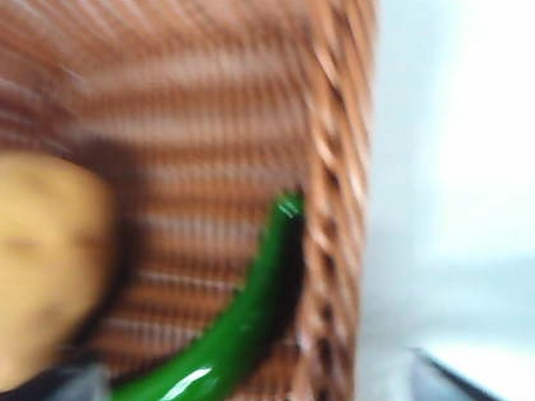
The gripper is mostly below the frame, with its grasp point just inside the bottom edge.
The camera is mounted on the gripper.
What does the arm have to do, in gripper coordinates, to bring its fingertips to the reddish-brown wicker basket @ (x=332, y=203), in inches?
0.7 in right / 1.3 in up / 1.2 in forward.

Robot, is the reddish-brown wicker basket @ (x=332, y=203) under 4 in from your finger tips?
Yes.

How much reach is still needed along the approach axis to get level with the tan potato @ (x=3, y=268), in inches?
2.6 in.

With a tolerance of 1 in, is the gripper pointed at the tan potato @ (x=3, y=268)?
No.

